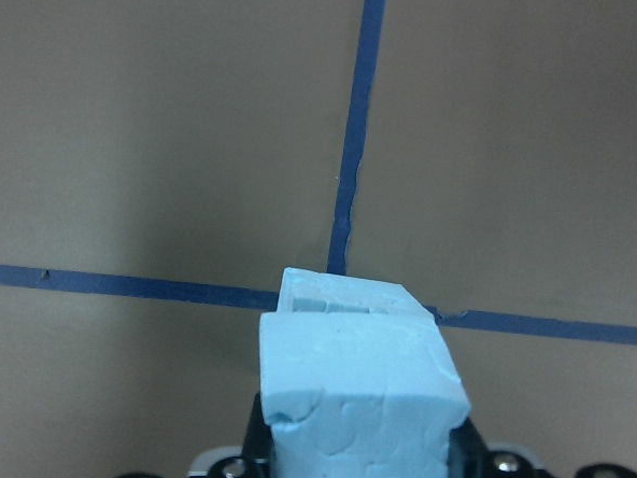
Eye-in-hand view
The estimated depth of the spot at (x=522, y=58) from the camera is 24.4 cm.
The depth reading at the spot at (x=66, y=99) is 23.0 cm.
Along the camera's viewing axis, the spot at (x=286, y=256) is 24.8 cm out.
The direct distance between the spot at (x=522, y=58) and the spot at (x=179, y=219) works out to 18.4 cm.
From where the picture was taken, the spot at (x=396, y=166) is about 24.6 cm away.
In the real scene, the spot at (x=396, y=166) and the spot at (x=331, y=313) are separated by 9.9 cm, point to point.
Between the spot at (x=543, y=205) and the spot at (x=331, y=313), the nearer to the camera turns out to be the spot at (x=331, y=313).
